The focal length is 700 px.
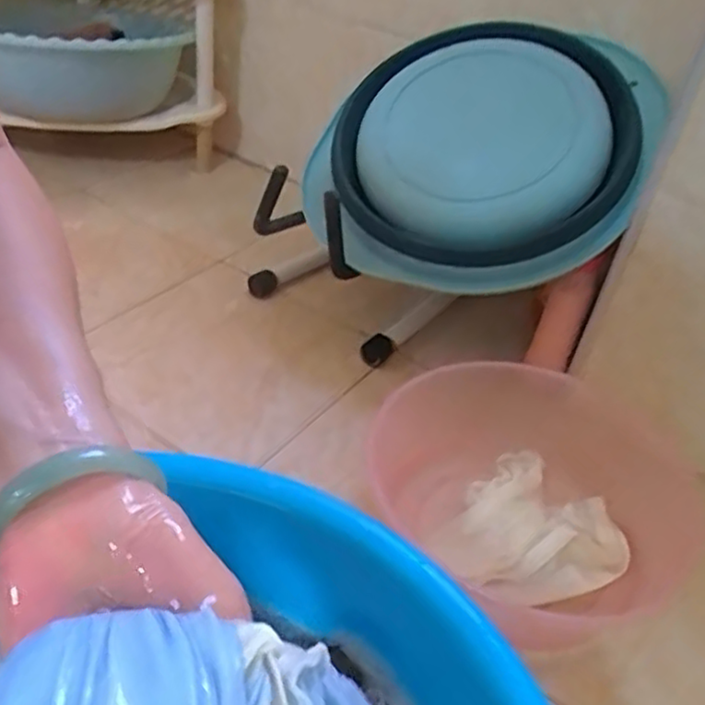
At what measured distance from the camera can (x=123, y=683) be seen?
0.182 m

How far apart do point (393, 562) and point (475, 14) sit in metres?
0.825

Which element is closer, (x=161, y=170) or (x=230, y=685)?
(x=230, y=685)

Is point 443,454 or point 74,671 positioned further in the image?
point 443,454

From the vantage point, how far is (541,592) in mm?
615

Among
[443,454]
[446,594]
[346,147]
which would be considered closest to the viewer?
[446,594]

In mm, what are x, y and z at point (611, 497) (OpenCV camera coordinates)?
(272, 152, 735)

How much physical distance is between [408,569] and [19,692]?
0.281 m

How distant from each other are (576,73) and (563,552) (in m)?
0.515

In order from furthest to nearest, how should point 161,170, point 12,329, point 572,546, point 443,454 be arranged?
point 161,170 → point 443,454 → point 572,546 → point 12,329

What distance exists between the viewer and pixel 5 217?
0.321 m

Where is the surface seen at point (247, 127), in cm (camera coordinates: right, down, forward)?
(-18.4, -39.3, 121.5)

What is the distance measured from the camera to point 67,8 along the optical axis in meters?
1.200

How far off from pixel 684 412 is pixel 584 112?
33.8 cm

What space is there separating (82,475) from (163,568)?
0.146 ft

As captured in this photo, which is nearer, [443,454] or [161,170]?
[443,454]

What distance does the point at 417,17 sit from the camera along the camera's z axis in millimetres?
1020

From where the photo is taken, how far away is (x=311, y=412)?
2.443 ft

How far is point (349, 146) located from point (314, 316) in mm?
233

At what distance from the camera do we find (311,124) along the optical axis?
1178 mm

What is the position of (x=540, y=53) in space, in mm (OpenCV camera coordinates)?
(215, -342, 797)

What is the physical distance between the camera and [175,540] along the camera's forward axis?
0.244m

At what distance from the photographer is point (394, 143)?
82.4cm
